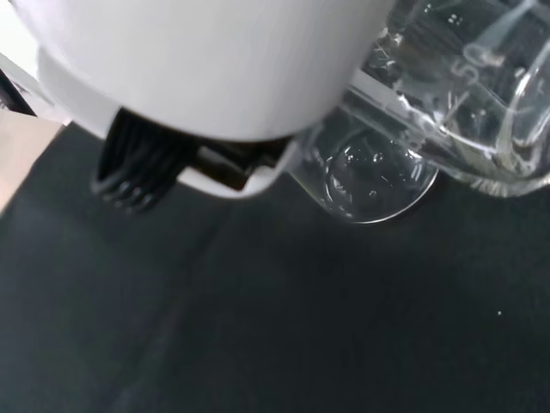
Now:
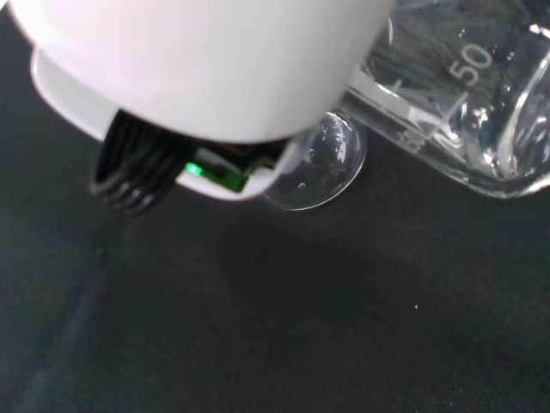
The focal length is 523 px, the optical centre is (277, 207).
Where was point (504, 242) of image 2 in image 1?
out of view
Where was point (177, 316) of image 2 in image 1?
[250, 327]
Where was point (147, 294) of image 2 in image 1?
[223, 306]
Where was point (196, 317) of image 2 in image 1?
[267, 327]
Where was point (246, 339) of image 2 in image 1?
[315, 350]
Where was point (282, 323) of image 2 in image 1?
[351, 333]
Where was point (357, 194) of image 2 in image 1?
[431, 204]
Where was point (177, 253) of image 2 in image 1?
[252, 267]
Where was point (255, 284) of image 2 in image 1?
[326, 295]
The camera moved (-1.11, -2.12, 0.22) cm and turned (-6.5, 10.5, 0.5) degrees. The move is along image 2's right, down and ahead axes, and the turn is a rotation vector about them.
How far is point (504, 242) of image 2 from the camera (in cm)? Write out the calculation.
Match in image 1: out of view, so can't triangulate
Depth by eye ≈ 19.3 cm
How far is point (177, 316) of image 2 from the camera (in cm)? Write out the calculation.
Match in image 1: (250, 327)
Lens distortion: small
Corrected for the turn = (250, 327) rotated by (6.5, -10.5, -0.5) degrees = (154, 269)
Parallax in y = 269 - 316 = -47 px
Pixels from centre = 269 - 207 = 62 px
Depth = (focal length · move down - pixels from centre · move ahead) / parallax = (523 · (-2.12) - 62 · 0.22) / (-47) = (-1108.76 - 13.64) / (-47) = -1122.4 / (-47) = 23.9 cm
